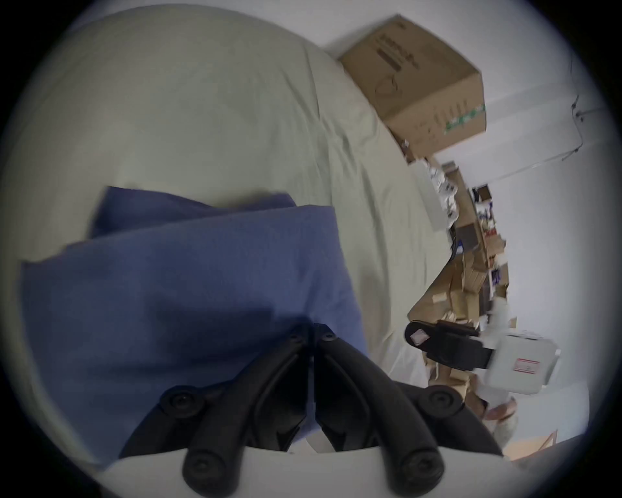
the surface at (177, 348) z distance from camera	8 centimetres
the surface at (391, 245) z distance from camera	30 centimetres
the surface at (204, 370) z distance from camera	9 centimetres
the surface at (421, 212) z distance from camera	51 centimetres
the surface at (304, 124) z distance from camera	23 centimetres
